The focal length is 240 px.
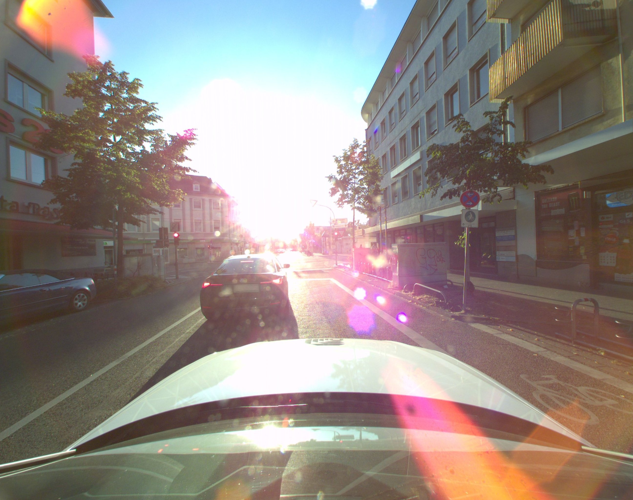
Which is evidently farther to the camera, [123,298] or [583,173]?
[123,298]

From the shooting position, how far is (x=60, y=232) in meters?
9.60

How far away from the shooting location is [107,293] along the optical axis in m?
8.78

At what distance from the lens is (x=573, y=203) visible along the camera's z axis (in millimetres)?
7495

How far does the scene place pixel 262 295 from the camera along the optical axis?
468cm

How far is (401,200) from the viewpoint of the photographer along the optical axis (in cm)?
1859

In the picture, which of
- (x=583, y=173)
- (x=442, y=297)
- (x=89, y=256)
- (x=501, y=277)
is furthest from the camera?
(x=89, y=256)

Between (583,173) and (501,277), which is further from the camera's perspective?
(501,277)

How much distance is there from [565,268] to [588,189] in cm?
250

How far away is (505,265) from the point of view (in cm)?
990

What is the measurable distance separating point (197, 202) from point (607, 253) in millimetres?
43952

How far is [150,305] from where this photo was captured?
7.41m

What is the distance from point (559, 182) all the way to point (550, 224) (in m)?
1.37

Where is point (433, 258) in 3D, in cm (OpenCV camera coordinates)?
(432, 38, 905)

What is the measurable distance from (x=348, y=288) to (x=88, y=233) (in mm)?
12593

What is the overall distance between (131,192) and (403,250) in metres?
11.3

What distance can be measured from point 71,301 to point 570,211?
15386 millimetres

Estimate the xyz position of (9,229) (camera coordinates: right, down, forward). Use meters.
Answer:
(-10.52, -0.65, 8.01)

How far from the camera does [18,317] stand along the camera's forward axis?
542cm

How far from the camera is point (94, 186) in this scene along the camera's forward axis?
30.5 feet

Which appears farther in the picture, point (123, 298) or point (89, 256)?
point (89, 256)

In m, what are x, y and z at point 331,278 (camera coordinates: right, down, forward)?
(0.53, 1.57, 12.49)

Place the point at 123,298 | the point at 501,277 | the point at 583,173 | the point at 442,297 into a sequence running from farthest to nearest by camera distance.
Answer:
the point at 501,277 > the point at 123,298 > the point at 583,173 > the point at 442,297
